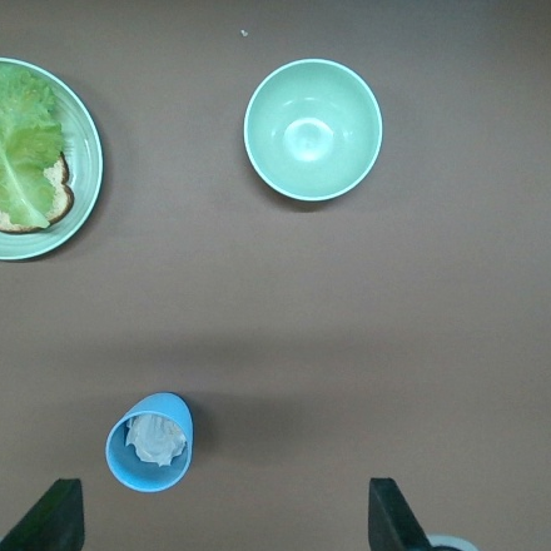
Input: Let me know whether the green bowl @ [313, 119] exceeds 0.2 metres in width.
Output: no
Input: Distance of the outermost cup @ [144, 476] from the lens? Answer in m.
Output: 0.478
